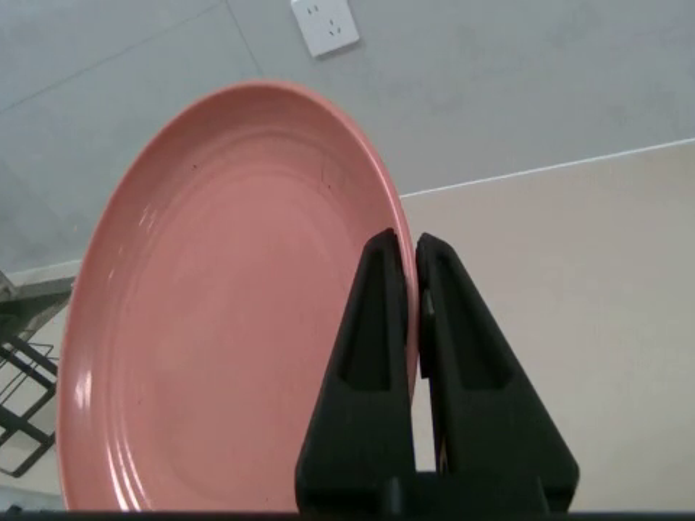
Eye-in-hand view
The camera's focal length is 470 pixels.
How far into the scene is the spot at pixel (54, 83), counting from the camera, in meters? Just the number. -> 0.907
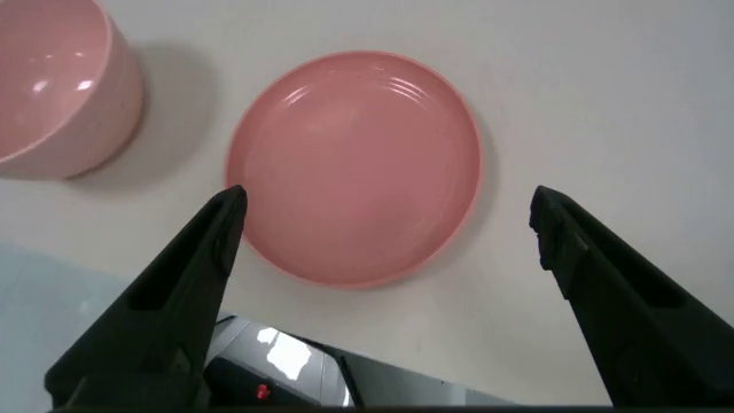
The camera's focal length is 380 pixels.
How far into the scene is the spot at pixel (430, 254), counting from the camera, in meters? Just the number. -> 0.223
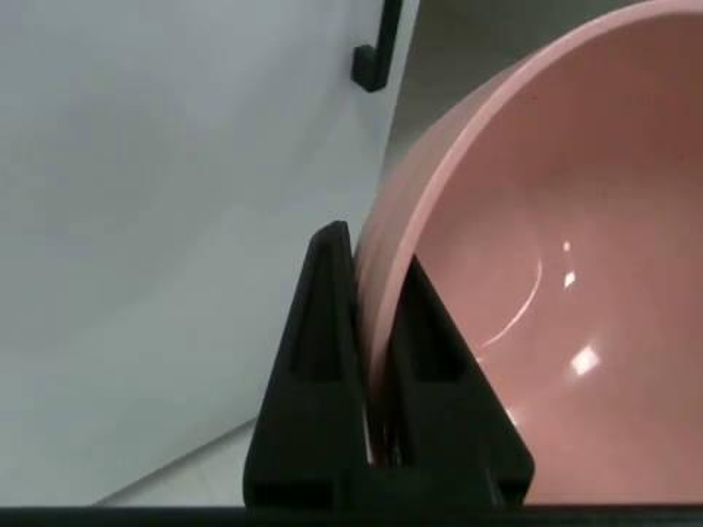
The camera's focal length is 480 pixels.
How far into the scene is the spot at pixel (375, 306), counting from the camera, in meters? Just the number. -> 0.092
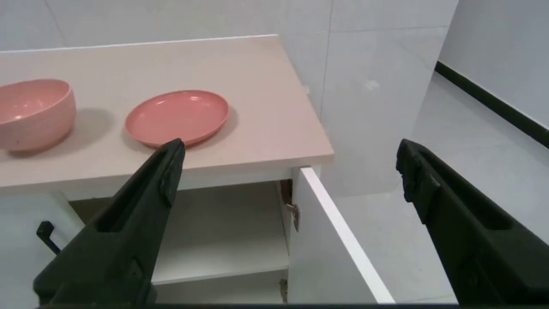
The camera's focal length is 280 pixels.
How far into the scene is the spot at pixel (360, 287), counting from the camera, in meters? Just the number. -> 0.294
